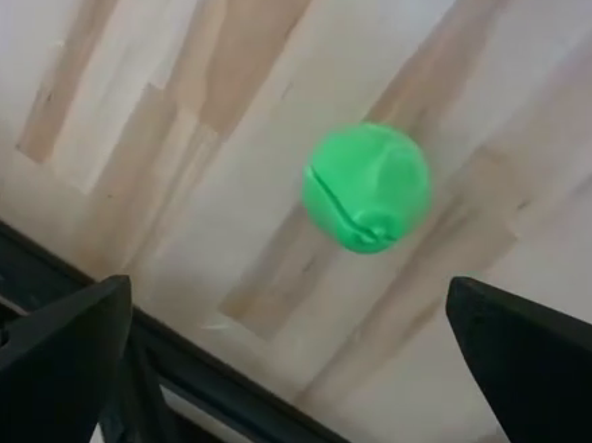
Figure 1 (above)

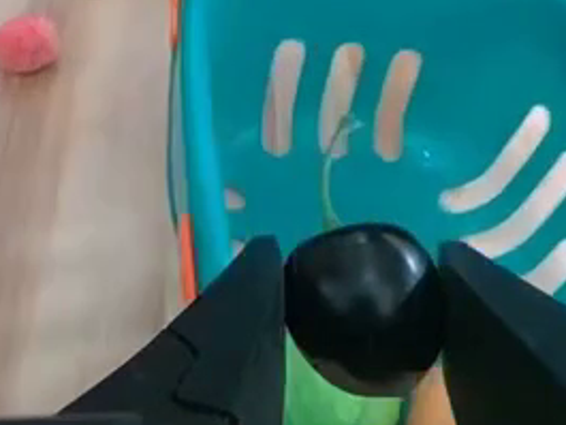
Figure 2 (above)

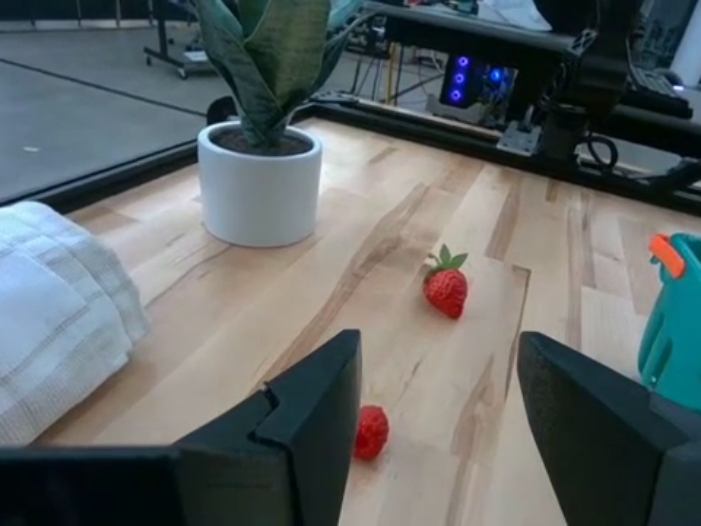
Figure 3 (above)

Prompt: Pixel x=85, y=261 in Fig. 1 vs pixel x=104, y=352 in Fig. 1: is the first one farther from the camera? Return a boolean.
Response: True

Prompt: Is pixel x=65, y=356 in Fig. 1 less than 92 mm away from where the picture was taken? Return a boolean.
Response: True

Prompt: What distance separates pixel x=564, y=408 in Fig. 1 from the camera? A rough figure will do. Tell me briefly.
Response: The depth at pixel x=564, y=408 in Fig. 1 is 78 mm.

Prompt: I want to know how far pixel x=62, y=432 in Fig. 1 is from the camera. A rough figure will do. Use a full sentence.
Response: The distance from the camera to pixel x=62, y=432 in Fig. 1 is 73 mm.

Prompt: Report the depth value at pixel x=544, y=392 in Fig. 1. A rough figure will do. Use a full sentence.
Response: The range from the camera to pixel x=544, y=392 in Fig. 1 is 82 mm.

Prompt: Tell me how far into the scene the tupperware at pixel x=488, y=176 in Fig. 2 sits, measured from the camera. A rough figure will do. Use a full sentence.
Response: From where the picture was taken, the tupperware at pixel x=488, y=176 in Fig. 2 is about 304 mm away.

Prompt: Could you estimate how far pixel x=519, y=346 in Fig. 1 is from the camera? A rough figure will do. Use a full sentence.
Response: The distance from the camera to pixel x=519, y=346 in Fig. 1 comes out to 87 mm.

